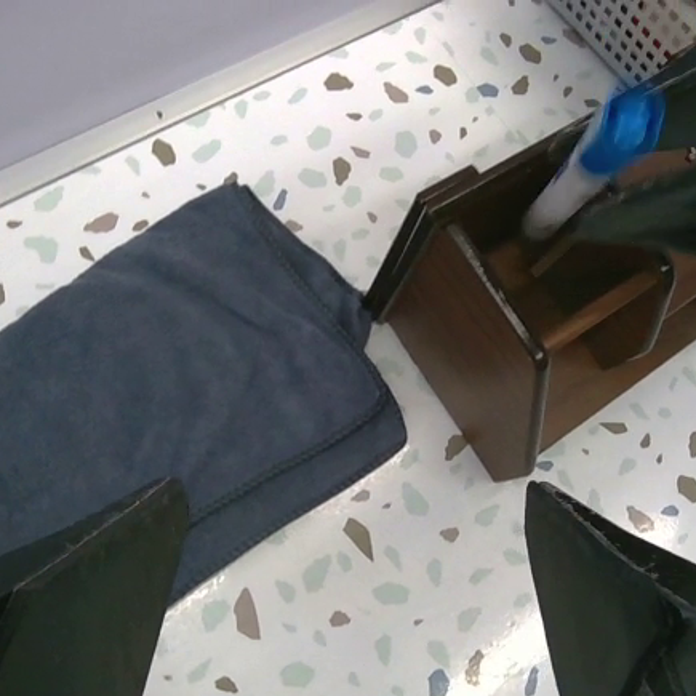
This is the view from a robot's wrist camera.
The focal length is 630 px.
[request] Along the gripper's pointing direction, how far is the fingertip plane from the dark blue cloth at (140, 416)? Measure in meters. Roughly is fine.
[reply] 0.14 meters or so.
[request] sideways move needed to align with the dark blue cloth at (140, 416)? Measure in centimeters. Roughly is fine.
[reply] 13 centimeters to the left, approximately.
